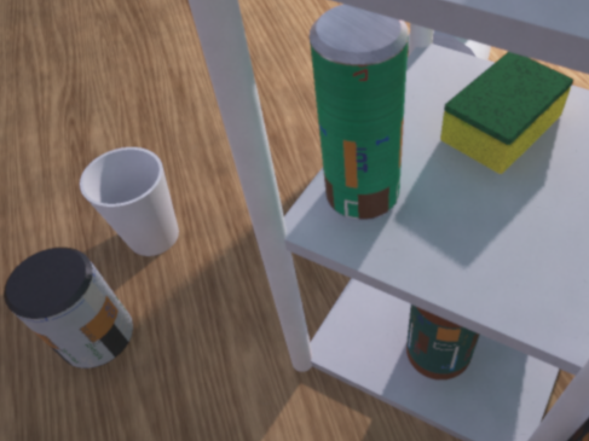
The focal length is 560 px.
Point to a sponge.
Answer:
[504,110]

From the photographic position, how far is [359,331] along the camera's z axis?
0.554 meters

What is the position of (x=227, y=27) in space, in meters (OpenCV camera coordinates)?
(-0.028, -0.085, 0.262)

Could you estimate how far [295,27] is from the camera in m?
0.917

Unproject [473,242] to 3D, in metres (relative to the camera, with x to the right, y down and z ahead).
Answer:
(0.121, 0.015, 0.368)

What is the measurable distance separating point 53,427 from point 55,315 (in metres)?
0.124

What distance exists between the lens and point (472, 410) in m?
0.489

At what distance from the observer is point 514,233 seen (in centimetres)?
36.9

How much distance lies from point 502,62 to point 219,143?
0.426 metres

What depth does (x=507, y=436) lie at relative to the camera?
18.49 inches

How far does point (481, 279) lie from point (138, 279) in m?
0.413

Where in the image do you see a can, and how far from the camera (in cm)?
(359, 108), 31.1 cm

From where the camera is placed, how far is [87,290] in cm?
51.2

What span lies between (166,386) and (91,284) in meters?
0.124

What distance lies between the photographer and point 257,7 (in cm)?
96.0

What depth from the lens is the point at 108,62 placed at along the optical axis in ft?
2.956
